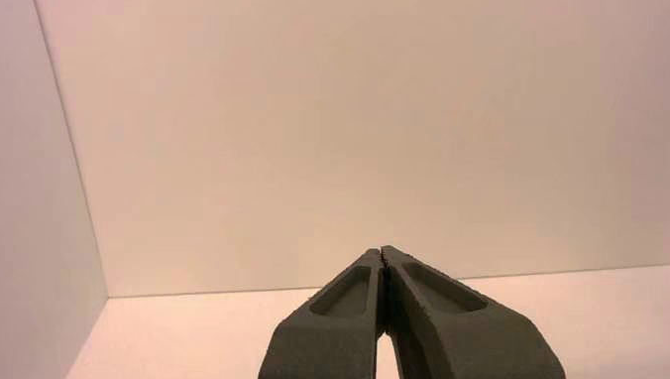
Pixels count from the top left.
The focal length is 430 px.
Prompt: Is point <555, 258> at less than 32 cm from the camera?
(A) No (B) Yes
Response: (A)

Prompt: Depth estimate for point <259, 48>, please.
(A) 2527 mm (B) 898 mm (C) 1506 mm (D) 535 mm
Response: (D)

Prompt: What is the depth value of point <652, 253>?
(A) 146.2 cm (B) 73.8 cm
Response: (B)

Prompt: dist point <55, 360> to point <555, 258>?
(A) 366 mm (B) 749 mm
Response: (B)

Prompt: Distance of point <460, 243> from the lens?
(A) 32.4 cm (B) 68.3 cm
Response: (B)

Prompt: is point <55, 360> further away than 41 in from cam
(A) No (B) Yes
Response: (A)

